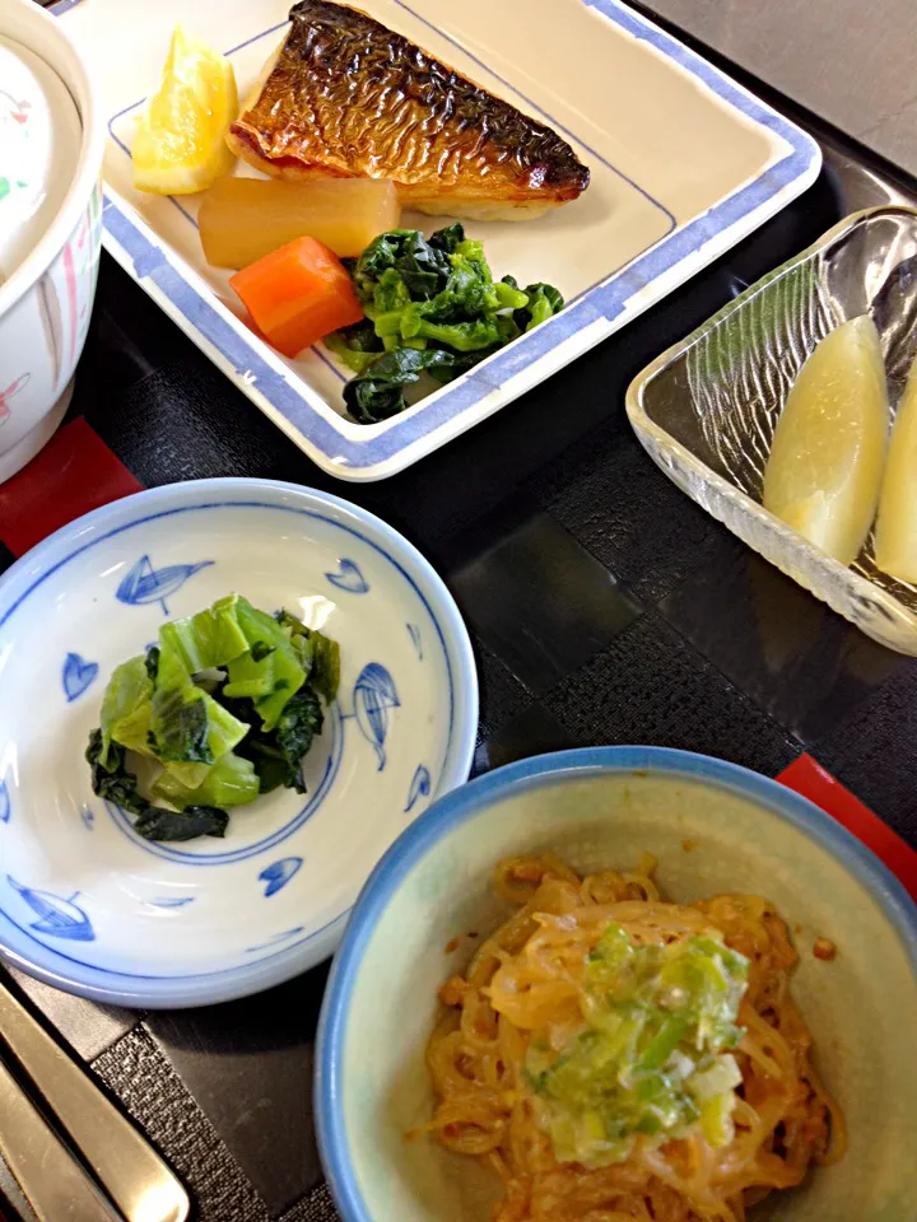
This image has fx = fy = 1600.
am i right that the green leafy vegetable in bowl located at (x=212, y=717) is further from camera than the carrot slice located at (x=298, y=294)
(yes/no)
=> no
In this picture, how far from the camera is the pickled daikon slice located at (x=294, y=217)? Report lengths in centimeters. Tell me briefly.
=> 45.4 cm.
What's the range from the camera to the spot at (x=417, y=714)? Report lengths in centimeters. Tell me briefly.
=> It's 37.5 cm away.
Give me the range from the camera to the spot at (x=518, y=705). Report lengths in centimeters. Tell me briefly.
=> Roughly 39.0 cm from the viewpoint.
Give the depth of the spot at (x=885, y=817) relative to the camera. Report lengths in centimeters. Tell me briefly.
=> It's 37.0 cm away.
